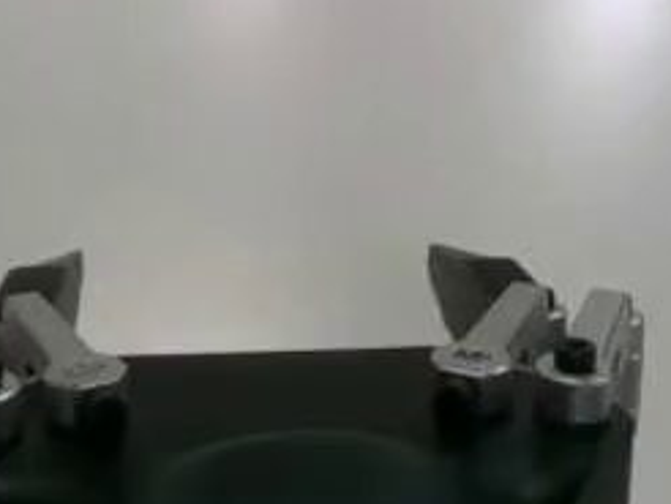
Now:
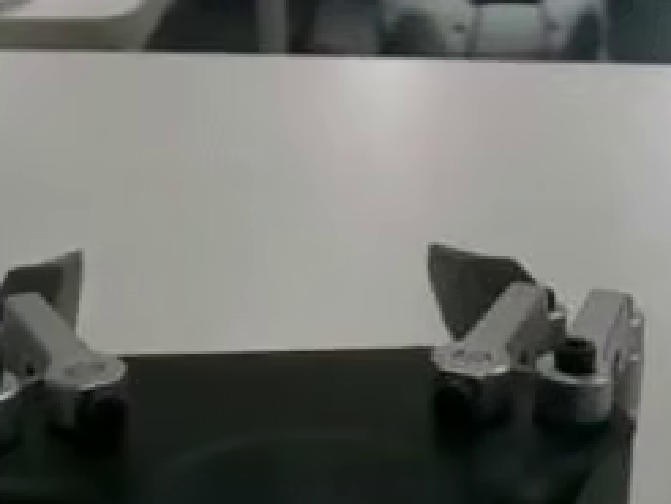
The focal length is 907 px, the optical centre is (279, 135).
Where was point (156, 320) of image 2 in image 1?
out of view
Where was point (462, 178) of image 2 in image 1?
[188, 55]
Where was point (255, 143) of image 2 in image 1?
out of view
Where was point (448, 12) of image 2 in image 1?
out of view
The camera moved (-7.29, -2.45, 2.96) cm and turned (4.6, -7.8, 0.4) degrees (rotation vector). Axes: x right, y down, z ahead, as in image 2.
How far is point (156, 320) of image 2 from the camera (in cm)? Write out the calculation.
Same point in image 1: out of view, so can't triangulate
Depth: about 35.9 cm
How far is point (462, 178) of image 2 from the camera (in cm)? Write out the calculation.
Same point in image 1: (188, 55)
Lens distortion: small
Corrected for the turn = (188, 55) rotated by (-4.6, 7.8, -0.4) degrees = (312, 129)
Shift in x = 312 - 462 = -150 px
Pixels from centre = 312 - 279 = 33 px
Depth = (focal length * move right - pixels from centre * move ahead) / shift = (907 * (-7.29) - 33 * 2.96) / (-150) = (-6612.03 - 97.68) / (-150) = -6709.71 / (-150) = 44.7 cm
